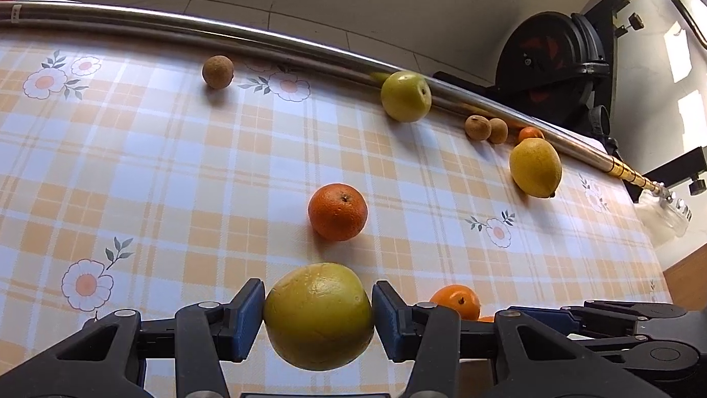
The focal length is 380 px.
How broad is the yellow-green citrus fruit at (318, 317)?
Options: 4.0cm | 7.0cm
4.0cm
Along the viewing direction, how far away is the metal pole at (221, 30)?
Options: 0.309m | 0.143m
0.309m
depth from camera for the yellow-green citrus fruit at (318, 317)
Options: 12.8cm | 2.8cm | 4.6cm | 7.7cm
12.8cm
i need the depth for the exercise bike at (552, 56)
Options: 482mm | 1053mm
1053mm
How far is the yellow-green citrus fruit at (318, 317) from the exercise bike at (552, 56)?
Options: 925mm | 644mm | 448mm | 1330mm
1330mm
